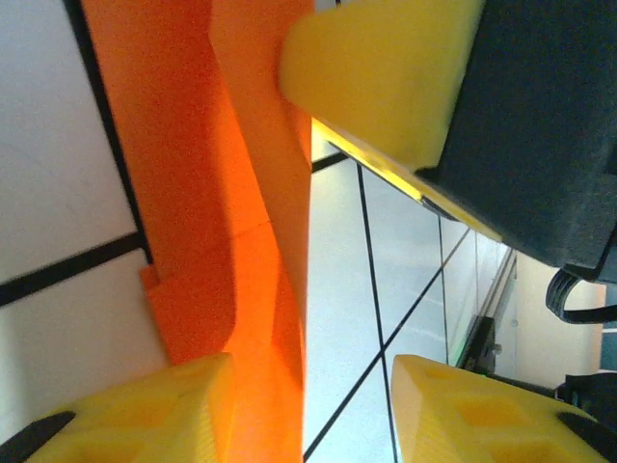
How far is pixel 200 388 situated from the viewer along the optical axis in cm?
7.3

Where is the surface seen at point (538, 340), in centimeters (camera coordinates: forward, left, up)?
(59.9, -36.7, -17.0)

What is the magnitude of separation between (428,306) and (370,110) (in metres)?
0.20

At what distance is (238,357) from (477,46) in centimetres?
9.2

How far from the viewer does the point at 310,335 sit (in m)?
0.14

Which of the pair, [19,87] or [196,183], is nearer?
[19,87]

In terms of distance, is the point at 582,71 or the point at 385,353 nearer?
the point at 582,71

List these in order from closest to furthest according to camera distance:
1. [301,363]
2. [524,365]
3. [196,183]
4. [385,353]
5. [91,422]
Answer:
1. [91,422]
2. [196,183]
3. [301,363]
4. [385,353]
5. [524,365]

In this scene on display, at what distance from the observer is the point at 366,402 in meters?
0.18

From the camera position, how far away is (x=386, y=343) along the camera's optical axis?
0.641 feet

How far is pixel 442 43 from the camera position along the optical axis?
0.200 feet

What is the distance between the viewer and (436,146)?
0.213 feet

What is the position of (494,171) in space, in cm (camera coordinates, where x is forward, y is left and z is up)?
(6.7, -3.3, 1.1)

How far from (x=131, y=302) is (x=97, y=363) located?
1.4cm

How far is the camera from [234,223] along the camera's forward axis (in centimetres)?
10.4

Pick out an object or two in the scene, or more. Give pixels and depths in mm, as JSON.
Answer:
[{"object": "orange paper", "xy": [212, 193], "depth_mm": 97}]

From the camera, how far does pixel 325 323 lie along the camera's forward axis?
0.15 meters
